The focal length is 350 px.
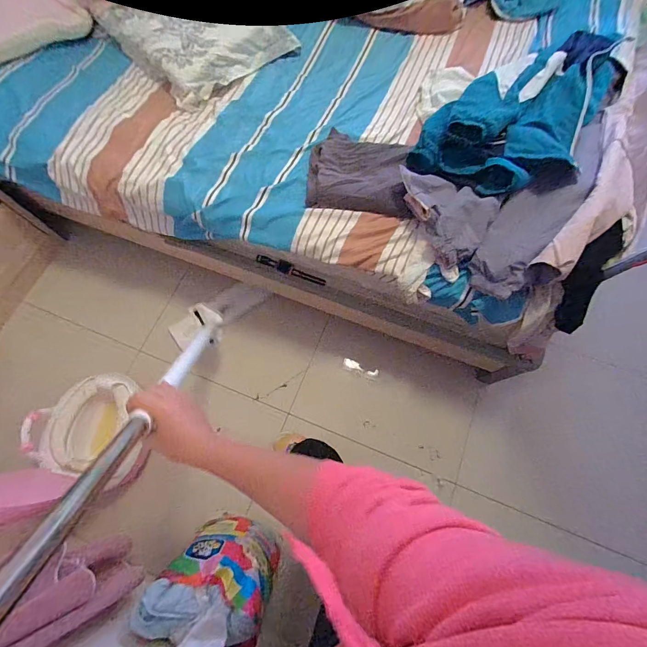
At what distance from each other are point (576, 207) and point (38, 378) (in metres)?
1.859

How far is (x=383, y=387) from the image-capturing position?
1310 millimetres

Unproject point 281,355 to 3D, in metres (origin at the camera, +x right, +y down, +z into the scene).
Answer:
(-0.153, 0.116, 1.260)

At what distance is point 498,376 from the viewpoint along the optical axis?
3.666 ft

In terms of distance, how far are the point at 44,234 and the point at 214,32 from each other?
953 millimetres

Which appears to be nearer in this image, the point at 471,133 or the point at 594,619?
the point at 594,619

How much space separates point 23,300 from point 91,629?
3.907ft

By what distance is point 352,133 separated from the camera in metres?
0.939

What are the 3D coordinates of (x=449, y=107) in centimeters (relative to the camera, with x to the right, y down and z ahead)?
(30.7, -52.9, 84.6)

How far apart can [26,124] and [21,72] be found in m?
0.163

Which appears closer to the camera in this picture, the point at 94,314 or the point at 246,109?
the point at 246,109

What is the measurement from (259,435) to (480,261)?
86.1 cm

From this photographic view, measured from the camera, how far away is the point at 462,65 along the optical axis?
978 millimetres

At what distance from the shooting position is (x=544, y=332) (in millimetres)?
823

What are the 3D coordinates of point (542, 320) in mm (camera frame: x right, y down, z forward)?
(505, -7, 799)

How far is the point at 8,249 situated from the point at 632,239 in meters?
1.831

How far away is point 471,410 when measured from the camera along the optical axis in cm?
121.3

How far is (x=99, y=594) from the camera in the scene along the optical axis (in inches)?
26.79

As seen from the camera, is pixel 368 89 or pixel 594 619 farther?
pixel 368 89

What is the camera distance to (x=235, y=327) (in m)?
1.295

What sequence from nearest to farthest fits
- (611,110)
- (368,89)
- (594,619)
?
(594,619) < (611,110) < (368,89)

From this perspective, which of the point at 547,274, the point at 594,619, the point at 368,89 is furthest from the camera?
the point at 368,89

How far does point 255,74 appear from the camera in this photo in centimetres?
104.6
